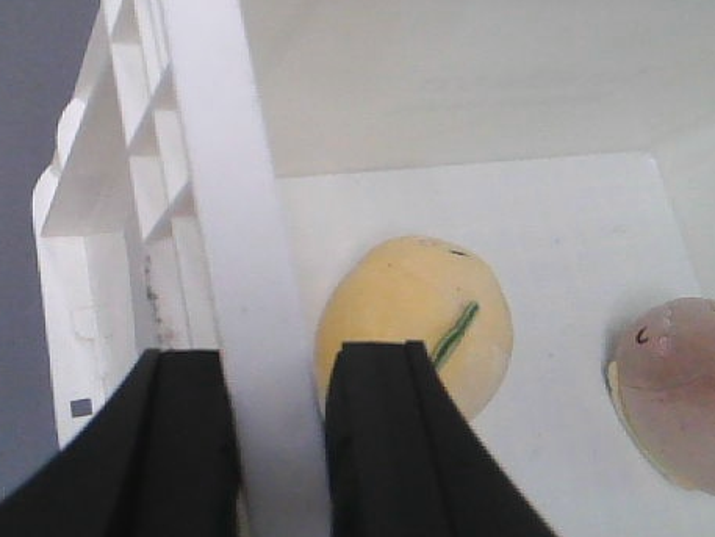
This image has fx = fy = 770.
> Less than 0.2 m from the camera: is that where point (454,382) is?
No
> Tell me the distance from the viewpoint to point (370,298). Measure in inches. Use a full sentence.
The camera is separated from point (370,298) by 12.7 in.
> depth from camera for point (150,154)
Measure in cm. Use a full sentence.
The depth of point (150,154) is 14.7 cm.
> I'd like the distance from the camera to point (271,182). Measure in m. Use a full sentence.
Measured from the camera, point (271,182) is 0.115 m away.
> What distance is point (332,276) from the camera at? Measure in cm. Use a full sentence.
The distance from the camera to point (332,276) is 38.3 cm.
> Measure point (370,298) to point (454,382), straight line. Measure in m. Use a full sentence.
The distance from point (370,298) to point (454,382) is 0.047 m.
